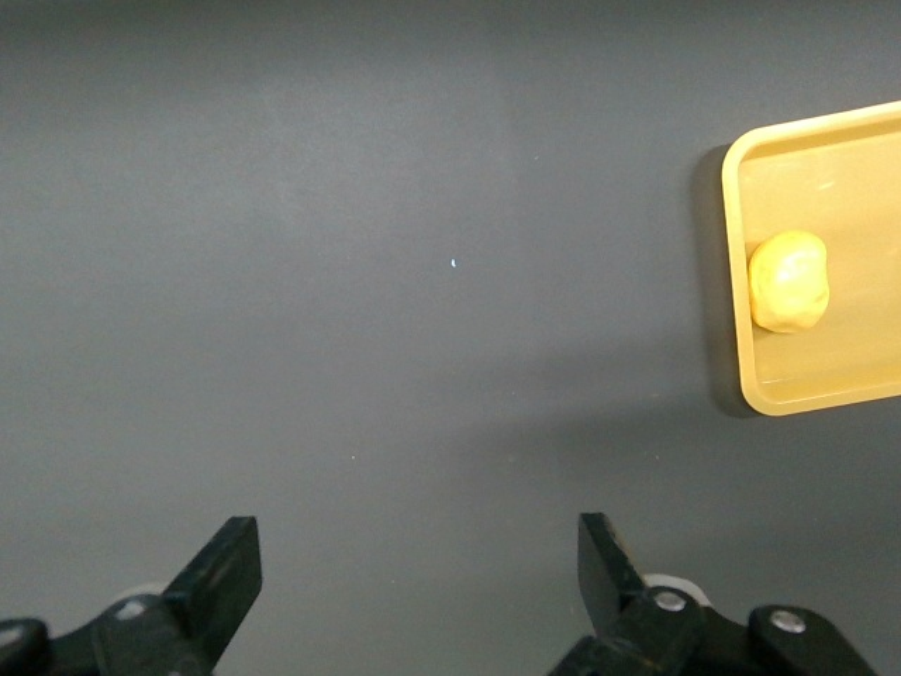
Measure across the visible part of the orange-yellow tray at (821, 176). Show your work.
Real span ≈ 26.1 cm
Edges: (809, 120), (835, 404)
Span in the image = √((835 − 809)² + (404 − 120)²) = 285 px
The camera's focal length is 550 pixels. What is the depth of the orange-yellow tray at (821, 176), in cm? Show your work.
Depth = focal length × real span ÷ span in the image = 550 × 26.1 ÷ 285 = 50.4 cm
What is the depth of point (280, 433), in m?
0.551
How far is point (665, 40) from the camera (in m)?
0.486
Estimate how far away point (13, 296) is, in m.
0.529
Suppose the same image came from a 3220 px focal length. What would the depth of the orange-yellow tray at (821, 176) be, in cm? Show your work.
Depth = focal length × real span ÷ span in the image = 3220 × 26.1 ÷ 285 = 294.9 cm
